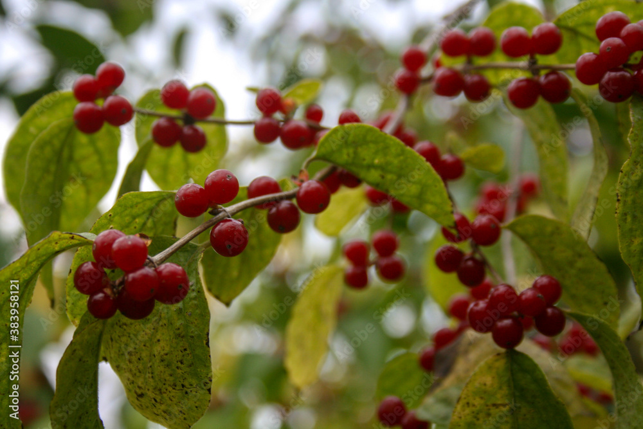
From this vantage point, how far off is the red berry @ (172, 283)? 14.1 centimeters
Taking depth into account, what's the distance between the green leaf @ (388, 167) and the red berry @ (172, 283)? 4.9 centimeters
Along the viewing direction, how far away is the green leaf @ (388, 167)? 16.0 centimeters
